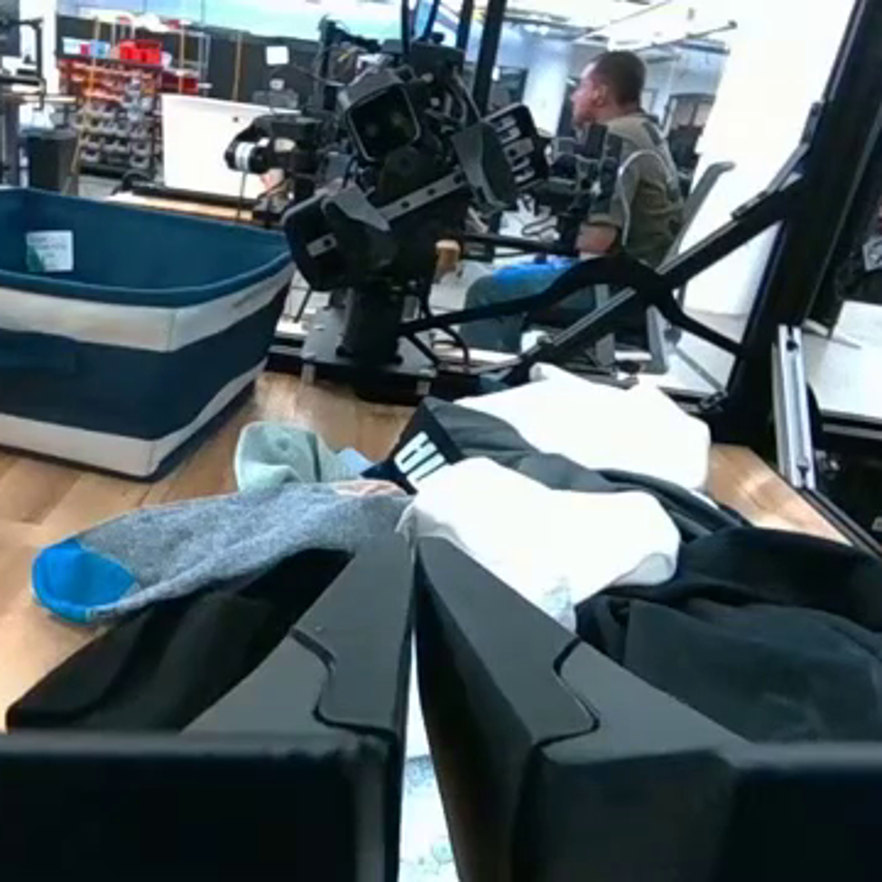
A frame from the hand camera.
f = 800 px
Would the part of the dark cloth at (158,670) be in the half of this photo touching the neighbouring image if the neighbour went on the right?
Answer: No
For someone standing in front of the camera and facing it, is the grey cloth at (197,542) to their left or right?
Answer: Right
